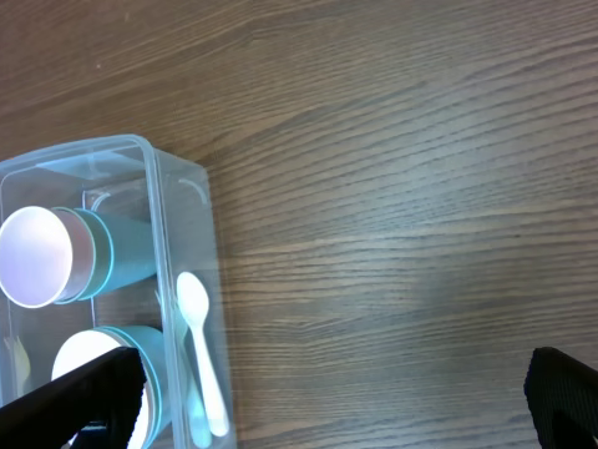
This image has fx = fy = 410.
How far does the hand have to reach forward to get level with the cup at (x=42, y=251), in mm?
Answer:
Looks like 188 millimeters.
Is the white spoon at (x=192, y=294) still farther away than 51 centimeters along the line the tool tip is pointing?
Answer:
No.
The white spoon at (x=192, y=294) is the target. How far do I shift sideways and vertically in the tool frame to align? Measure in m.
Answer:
Shift 0.129 meters to the left and 0.146 meters down.
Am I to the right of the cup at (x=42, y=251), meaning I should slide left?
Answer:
Yes.
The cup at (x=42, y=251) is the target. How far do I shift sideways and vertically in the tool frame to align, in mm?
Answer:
The sideways and vertical offset from the gripper's axis to the cup at (x=42, y=251) is 213 millimeters to the left and 71 millimeters down.
